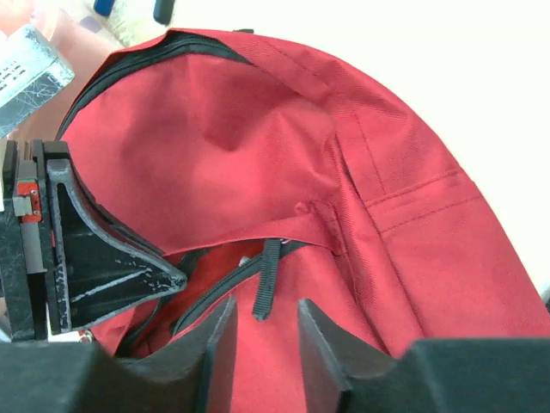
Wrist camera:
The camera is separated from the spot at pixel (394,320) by 20.1 cm.
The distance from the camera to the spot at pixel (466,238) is 20.8 cm.
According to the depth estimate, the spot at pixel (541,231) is 21.5 cm from the camera.
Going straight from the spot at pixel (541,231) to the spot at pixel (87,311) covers 27.2 cm.
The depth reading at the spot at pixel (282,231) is 22.6 cm.
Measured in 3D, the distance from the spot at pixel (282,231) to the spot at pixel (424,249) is 8.3 cm.
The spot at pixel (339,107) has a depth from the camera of 24.3 cm.
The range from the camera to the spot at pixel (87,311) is 22.1 cm.
